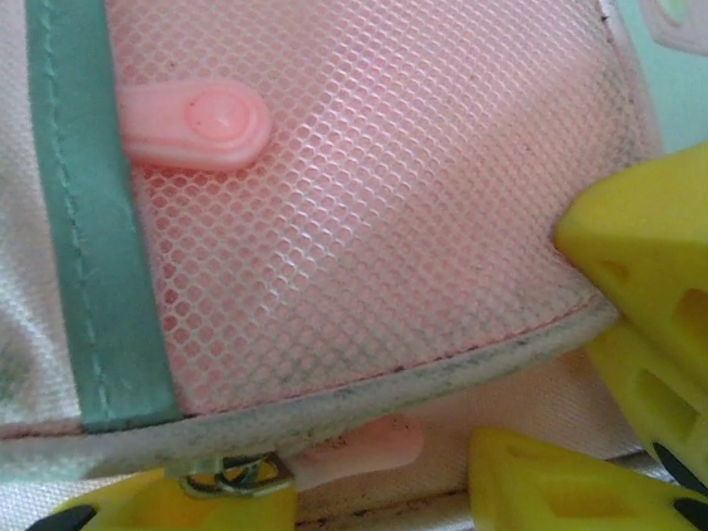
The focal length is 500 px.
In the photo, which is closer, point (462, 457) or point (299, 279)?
point (299, 279)

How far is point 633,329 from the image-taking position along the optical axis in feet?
0.223

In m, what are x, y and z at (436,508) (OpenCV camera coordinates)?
(0.015, 0.045, 0.090)

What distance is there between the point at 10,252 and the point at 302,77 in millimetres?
43

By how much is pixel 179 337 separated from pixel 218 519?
2.4 centimetres

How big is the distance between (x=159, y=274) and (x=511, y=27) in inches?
2.68

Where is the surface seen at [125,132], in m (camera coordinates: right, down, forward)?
(-0.029, -0.017, 0.063)

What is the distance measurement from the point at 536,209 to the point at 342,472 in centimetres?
5.2

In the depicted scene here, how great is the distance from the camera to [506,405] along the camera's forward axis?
0.090m

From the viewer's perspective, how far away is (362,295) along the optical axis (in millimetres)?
67

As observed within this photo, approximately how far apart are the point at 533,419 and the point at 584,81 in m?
0.061

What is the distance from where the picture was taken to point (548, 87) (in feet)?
0.263

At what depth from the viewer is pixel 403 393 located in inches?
2.49

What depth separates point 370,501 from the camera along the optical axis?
3.48 inches

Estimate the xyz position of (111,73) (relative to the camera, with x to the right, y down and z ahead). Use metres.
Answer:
(-0.031, -0.025, 0.064)

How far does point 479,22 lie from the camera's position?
0.080 meters

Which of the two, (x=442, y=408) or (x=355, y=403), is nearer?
(x=355, y=403)

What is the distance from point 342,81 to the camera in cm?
7.1

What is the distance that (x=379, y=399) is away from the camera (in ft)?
0.205
